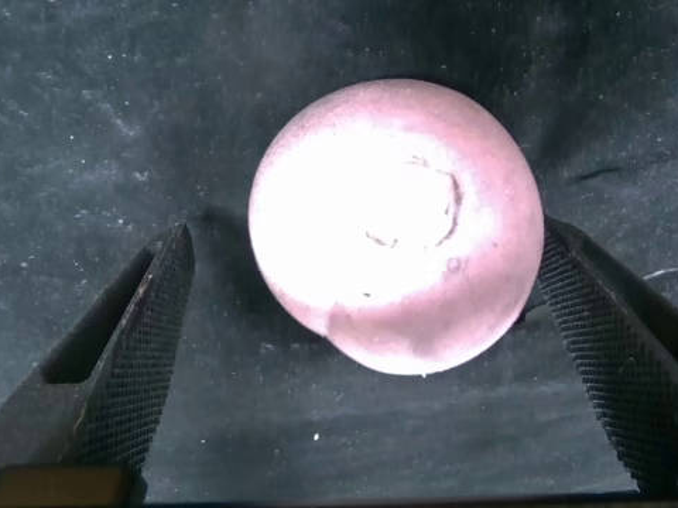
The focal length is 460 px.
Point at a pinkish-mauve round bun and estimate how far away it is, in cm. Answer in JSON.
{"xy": [397, 213], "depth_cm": 8.1}
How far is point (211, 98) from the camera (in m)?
0.111
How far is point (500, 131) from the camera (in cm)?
9.2
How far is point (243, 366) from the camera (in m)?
0.179
